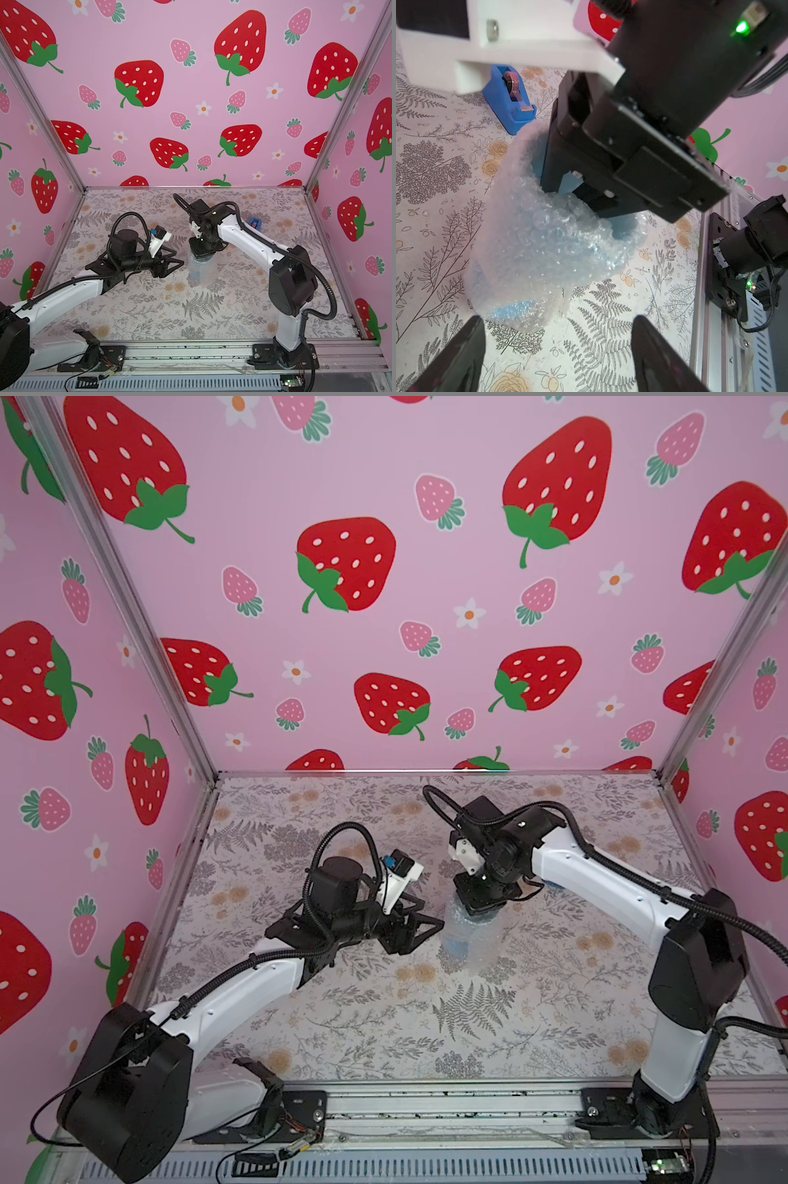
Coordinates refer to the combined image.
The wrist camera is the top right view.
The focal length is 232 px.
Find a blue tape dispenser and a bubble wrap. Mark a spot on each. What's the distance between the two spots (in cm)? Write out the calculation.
Blue tape dispenser: pixel (510, 99), depth ≈ 37.3 cm
Bubble wrap: pixel (535, 249), depth ≈ 12.7 cm
Difference in the image plane ≈ 18.0 cm
Depth difference = 37.3 − 12.7 = 24.6 cm
Total distance = √(difference in the image plane² + depth difference²) = √(18.0² + 24.6²) = 30.5 cm
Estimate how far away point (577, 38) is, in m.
0.086
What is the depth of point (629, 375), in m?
0.251
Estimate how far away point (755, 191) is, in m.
0.625
